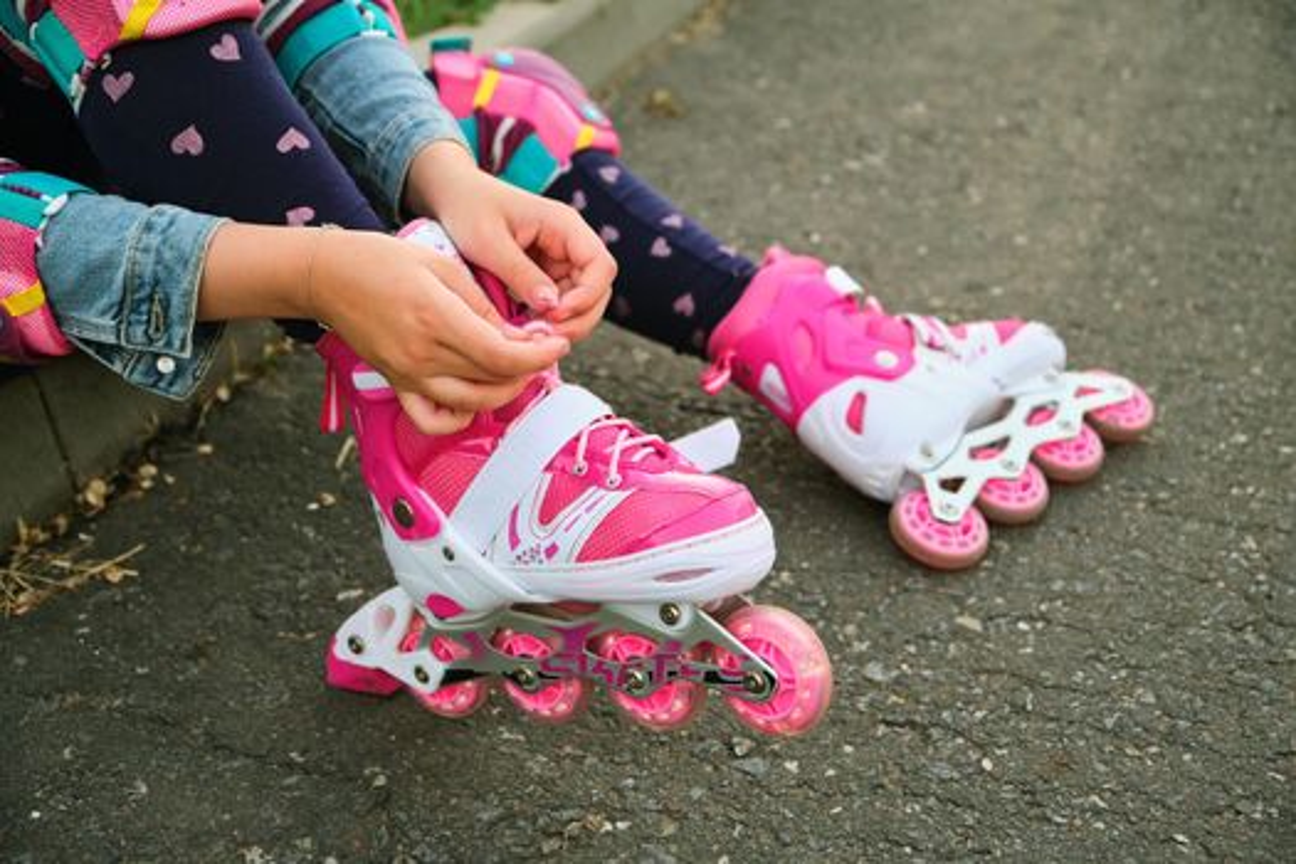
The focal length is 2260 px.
Taking its longest dimension, the skate boot at (566, 564) measures about 11.2 inches.
